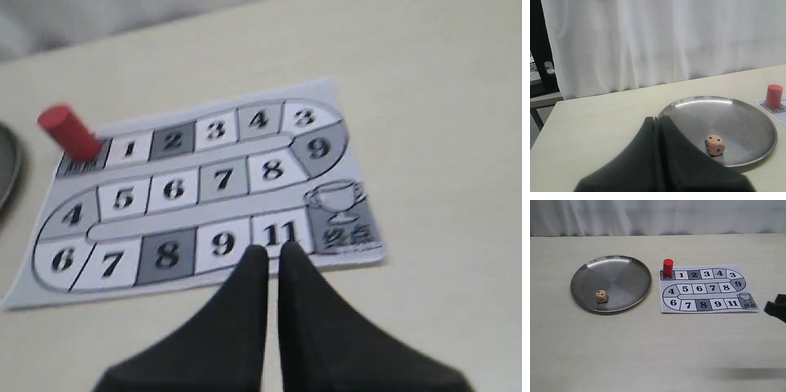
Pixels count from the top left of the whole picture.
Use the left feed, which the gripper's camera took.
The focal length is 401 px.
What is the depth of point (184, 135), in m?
0.411
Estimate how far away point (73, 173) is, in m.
0.408
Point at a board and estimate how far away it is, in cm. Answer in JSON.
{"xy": [204, 188], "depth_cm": 35.7}
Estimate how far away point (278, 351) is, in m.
0.257
